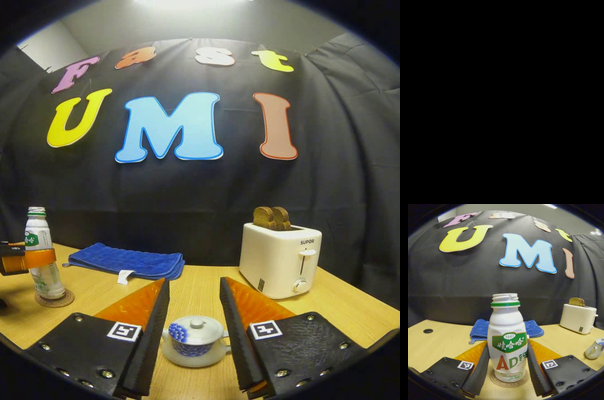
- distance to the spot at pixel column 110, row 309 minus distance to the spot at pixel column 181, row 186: -45.1 centimetres.
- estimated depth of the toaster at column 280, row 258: 28.4 centimetres.
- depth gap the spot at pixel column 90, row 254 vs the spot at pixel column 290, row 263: 17.5 centimetres.
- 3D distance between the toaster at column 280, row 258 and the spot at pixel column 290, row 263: 2.2 centimetres.
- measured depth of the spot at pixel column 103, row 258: 44.7 centimetres.
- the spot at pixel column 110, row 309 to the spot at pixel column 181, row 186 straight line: 46.7 centimetres.
